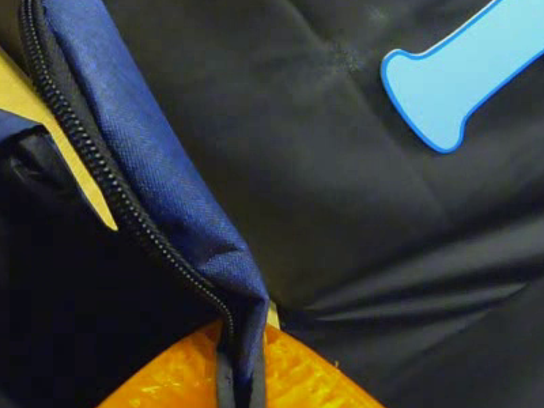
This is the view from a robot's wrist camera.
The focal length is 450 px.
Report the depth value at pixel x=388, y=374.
about 776 mm
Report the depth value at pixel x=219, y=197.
about 567 mm
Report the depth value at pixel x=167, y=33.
about 439 mm
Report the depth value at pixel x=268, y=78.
about 476 mm
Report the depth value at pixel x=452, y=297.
about 701 mm
